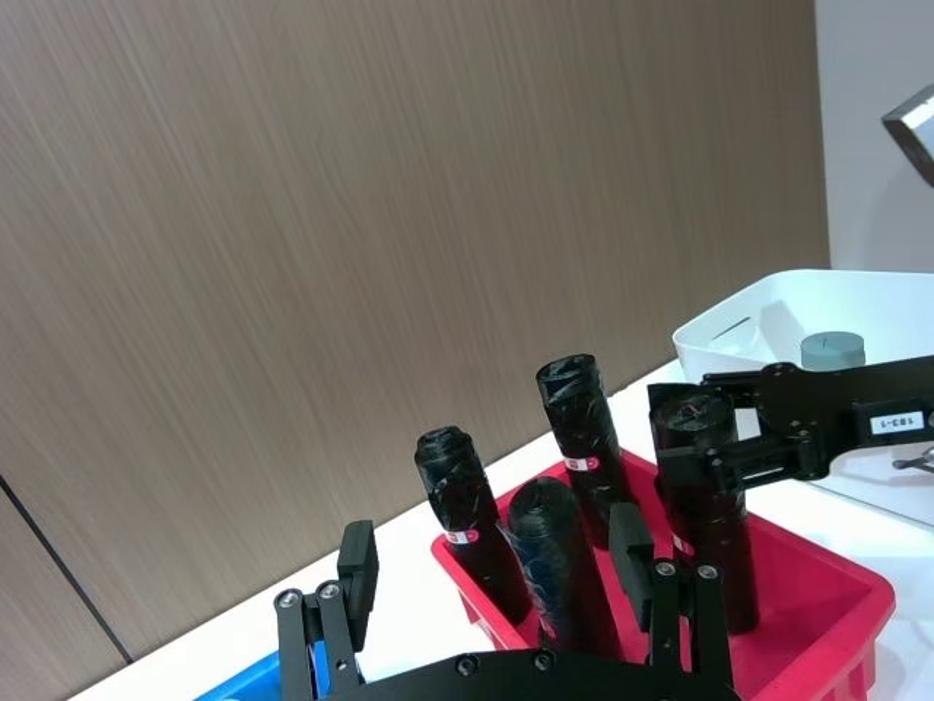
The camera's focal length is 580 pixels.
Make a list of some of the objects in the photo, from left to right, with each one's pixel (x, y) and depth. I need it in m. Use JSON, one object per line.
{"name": "white plastic bin", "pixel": [766, 322], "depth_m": 0.613}
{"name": "red plastic bin", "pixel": [822, 612], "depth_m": 0.337}

